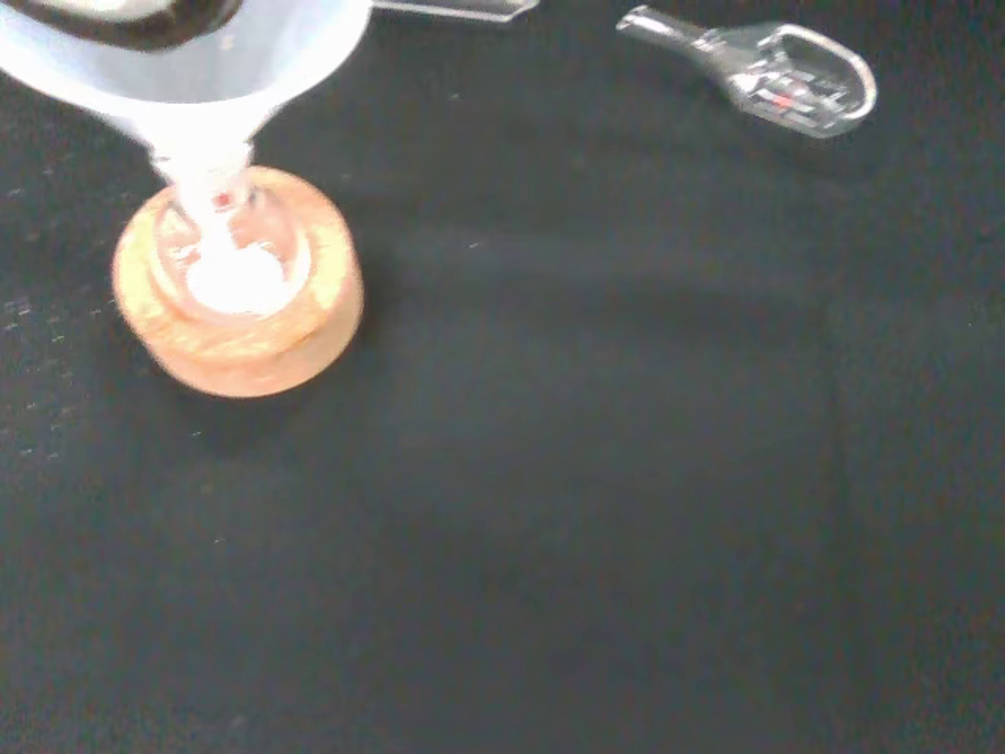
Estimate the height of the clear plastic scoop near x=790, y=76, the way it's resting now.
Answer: Its top is 0.020m up.
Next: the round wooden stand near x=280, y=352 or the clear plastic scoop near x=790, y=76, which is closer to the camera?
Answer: The round wooden stand sits closer.
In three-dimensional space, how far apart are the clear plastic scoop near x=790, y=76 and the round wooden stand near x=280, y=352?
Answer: Best guess: 0.238m.
